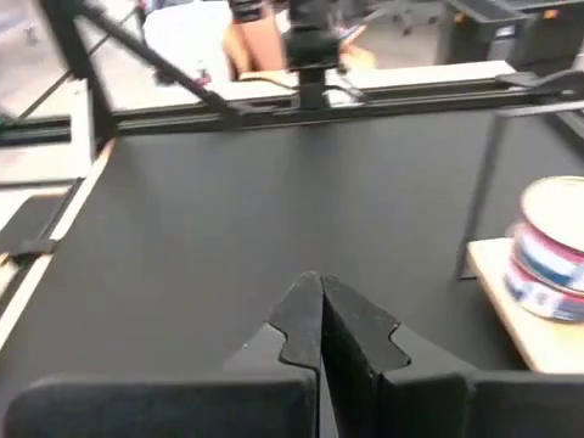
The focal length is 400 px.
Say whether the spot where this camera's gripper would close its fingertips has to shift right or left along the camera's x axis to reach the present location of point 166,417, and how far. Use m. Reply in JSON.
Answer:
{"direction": "left", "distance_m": 0.020}

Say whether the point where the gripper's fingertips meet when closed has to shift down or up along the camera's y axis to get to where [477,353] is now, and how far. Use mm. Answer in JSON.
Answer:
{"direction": "down", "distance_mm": 98}

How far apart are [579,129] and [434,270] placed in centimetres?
35.3

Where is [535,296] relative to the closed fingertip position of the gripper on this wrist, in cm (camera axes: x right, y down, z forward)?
(18.1, 4.1, 19.8)

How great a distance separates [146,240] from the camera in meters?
0.484

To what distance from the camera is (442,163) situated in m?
0.561

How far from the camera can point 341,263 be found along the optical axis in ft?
1.422

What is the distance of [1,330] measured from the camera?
39.6cm

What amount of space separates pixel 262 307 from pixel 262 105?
1.341ft

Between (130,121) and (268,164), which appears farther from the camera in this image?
(130,121)

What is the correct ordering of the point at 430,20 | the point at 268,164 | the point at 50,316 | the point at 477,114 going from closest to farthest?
the point at 50,316, the point at 268,164, the point at 477,114, the point at 430,20

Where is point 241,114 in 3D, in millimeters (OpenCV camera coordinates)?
(-85, -175, 662)

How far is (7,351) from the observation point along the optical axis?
1.239ft

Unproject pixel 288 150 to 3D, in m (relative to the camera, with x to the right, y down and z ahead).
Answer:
(-0.005, -0.107, 0.616)

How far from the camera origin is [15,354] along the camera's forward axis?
37.4 centimetres

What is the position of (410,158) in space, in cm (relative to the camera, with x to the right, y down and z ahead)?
(17.2, -8.7, 57.4)

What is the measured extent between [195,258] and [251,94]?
14.78 inches

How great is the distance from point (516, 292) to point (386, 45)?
11.090ft

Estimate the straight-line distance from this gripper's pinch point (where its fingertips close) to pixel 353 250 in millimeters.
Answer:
344

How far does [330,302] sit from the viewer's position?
0.085 meters

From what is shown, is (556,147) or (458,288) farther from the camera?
(556,147)

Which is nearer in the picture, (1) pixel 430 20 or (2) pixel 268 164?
(2) pixel 268 164

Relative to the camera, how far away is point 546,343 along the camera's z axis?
0.298 meters

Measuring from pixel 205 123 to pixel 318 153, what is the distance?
208mm

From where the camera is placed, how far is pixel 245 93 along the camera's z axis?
0.719 meters

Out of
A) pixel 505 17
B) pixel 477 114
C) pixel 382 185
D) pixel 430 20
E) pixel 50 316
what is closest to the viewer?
pixel 50 316

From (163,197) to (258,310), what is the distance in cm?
24.3
